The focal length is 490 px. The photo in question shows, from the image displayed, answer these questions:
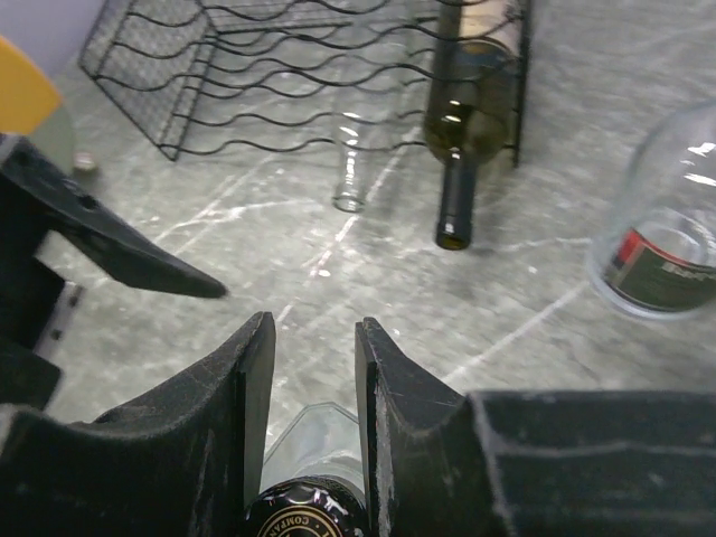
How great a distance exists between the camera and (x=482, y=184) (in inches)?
17.64

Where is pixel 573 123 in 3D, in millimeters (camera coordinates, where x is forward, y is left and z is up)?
(454, -198, 134)

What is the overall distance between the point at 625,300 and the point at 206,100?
48.0cm

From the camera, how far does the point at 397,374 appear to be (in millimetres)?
95

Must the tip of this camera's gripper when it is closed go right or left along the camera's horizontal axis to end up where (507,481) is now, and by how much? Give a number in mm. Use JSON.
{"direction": "right", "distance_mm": 22}

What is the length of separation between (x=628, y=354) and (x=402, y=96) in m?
0.318

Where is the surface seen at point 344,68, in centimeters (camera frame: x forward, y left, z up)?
(53.7, 1.6, 22.2)

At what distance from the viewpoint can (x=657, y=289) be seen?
0.317 metres

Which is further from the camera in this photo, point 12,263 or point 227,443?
point 12,263

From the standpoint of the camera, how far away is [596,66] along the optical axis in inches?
18.64

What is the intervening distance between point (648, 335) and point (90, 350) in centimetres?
48.9

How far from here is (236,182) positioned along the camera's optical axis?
0.506 metres

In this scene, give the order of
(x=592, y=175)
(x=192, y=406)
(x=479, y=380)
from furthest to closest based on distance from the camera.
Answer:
(x=592, y=175) → (x=479, y=380) → (x=192, y=406)

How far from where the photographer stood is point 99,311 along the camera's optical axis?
0.477 meters

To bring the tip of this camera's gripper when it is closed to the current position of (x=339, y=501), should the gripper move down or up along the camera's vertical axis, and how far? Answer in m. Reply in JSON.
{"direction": "down", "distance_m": 0.034}

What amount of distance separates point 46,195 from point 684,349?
0.417 meters

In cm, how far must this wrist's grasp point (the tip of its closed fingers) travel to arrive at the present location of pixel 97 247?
15.2

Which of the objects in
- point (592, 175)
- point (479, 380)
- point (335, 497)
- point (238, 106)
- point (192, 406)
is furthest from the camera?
point (238, 106)

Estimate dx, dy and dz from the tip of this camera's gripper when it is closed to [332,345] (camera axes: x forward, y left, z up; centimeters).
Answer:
(26.6, 0.9, -4.7)

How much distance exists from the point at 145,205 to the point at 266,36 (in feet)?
0.835

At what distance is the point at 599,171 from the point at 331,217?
241 mm

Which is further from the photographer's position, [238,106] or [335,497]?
[238,106]

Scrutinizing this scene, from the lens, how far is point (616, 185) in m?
0.422

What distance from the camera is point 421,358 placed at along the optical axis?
15.61 inches

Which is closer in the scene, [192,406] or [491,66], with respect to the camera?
[192,406]

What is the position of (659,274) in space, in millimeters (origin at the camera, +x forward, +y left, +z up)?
(300, -182, -4)

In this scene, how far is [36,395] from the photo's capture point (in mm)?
234
